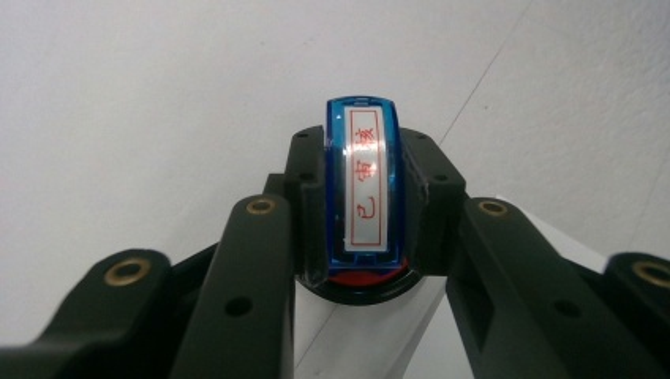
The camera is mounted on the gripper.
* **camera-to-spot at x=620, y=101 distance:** 17 cm.
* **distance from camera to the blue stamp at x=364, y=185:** 10 cm.
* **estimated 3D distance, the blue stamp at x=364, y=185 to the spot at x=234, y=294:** 5 cm.
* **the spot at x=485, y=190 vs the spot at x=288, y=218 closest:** The spot at x=288, y=218.
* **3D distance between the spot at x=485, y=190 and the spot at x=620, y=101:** 9 cm.
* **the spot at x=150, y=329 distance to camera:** 6 cm.
